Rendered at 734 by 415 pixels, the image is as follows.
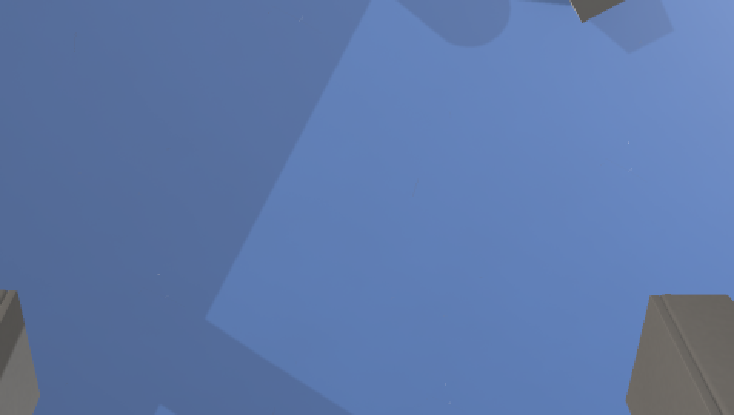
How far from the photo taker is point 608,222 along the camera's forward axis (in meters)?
0.519

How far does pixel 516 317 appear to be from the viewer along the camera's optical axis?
0.556 metres

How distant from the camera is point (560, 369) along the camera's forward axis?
0.580 m

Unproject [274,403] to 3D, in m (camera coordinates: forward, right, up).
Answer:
(0.595, -0.061, -0.130)

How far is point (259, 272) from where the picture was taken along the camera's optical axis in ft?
1.758

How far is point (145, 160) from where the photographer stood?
49.3 cm

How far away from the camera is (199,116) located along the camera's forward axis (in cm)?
47.9

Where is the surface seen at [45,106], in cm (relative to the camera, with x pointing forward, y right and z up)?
(47.4, -17.3, 5.4)

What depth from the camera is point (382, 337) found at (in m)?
0.564

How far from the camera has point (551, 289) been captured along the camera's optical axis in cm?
54.5

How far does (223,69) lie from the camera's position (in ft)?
1.525
